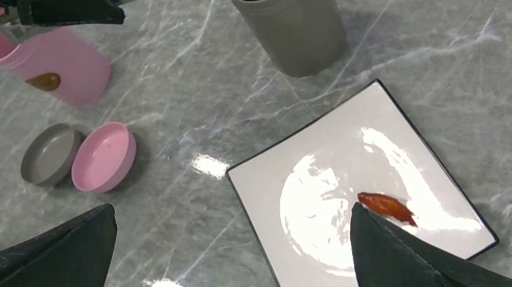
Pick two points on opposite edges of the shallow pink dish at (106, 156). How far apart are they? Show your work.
Real span ≈ 11.0 cm
Edge pixels: (83, 190), (125, 127)
Span in the image = √((125 − 83)² + (190 − 127)²) = 76 px
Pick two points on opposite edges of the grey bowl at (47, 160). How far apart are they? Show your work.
Real span ≈ 10.7 cm
Edge pixels: (36, 184), (66, 125)
Span in the image = √((66 − 36)² + (184 − 125)²) = 66 px
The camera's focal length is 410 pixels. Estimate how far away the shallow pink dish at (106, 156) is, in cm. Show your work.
Distance from the camera = focal length × real span ÷ span in the image = 410 × 11.0 ÷ 76 = 59.3 cm
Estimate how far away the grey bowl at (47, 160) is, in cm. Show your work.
Distance from the camera = focal length × real span ÷ span in the image = 410 × 10.7 ÷ 66 = 66.5 cm
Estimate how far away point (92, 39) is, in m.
0.733
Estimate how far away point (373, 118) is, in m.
0.465
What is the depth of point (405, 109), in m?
0.472
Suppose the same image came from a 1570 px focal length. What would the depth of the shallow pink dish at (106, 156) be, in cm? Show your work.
Distance from the camera = focal length × real span ÷ span in the image = 1570 × 11.0 ÷ 76 = 227.2 cm
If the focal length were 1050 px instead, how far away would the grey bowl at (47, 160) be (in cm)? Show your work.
Distance from the camera = focal length × real span ÷ span in the image = 1050 × 10.7 ÷ 66 = 170.2 cm
